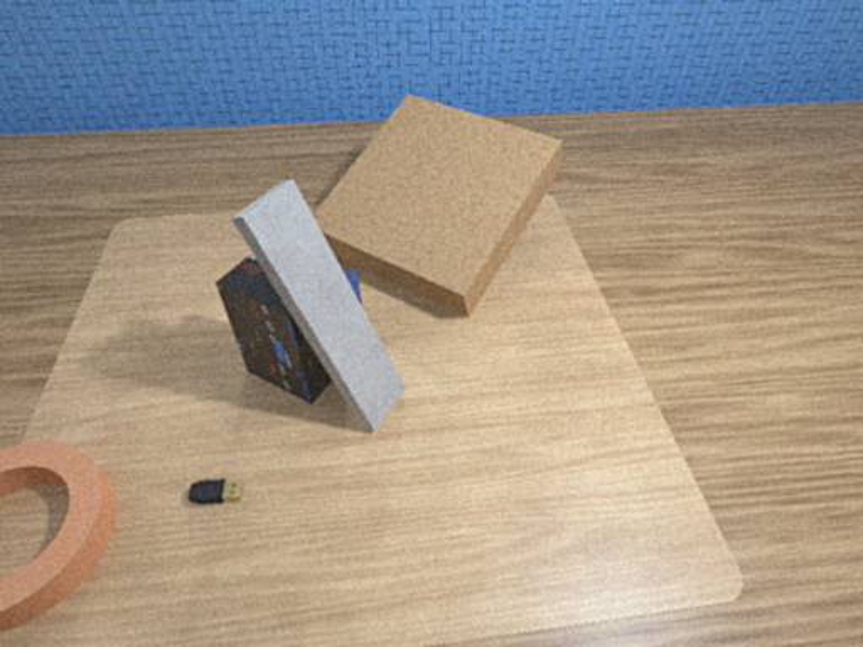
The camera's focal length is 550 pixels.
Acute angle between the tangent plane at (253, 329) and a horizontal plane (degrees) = 90 degrees
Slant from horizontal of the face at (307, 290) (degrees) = 64 degrees
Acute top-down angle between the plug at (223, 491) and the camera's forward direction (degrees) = 86 degrees
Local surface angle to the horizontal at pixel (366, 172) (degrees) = 20 degrees
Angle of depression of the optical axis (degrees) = 47 degrees
